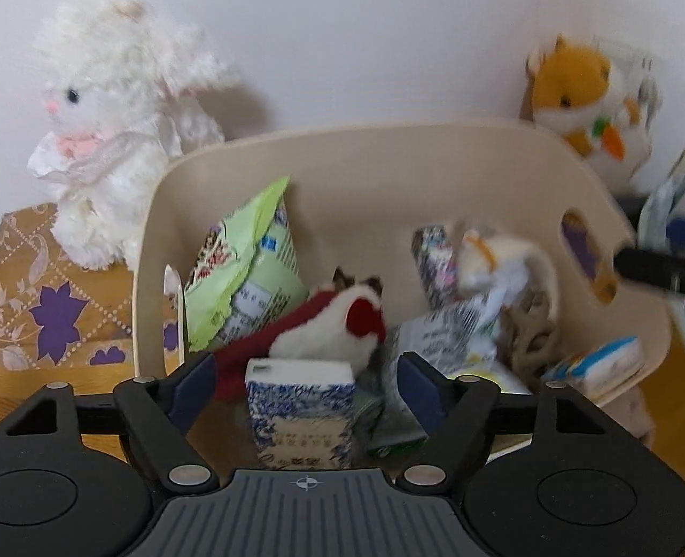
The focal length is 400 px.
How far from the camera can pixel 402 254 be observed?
0.332m

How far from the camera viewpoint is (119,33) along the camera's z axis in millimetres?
181

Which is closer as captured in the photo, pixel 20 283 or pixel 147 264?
pixel 147 264

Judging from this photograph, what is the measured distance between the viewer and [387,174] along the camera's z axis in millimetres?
289

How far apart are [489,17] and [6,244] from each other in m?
0.561

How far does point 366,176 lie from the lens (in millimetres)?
286

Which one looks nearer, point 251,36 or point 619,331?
point 619,331

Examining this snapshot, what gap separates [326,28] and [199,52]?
0.129 m

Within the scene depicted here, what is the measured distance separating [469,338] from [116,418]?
0.196 metres

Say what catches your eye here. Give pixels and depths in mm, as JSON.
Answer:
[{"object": "blue-and-white tissue pack", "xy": [300, 409], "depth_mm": 170}, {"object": "green snack bag", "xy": [244, 272], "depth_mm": 211}, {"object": "cream bin", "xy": [415, 149], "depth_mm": 278}, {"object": "red-and-white plush toy", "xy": [335, 331], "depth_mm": 204}]

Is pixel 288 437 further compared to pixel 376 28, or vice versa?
pixel 376 28

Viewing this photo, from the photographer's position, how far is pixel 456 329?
0.228m

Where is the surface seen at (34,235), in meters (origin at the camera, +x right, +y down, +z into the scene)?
(-0.330, -0.045, 0.336)

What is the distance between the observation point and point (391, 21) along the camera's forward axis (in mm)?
292

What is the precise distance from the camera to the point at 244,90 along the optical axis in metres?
0.323

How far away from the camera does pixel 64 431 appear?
0.209 ft

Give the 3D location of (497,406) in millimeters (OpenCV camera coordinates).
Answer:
(37, 30, 87)

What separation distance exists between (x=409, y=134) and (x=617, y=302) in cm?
19.5
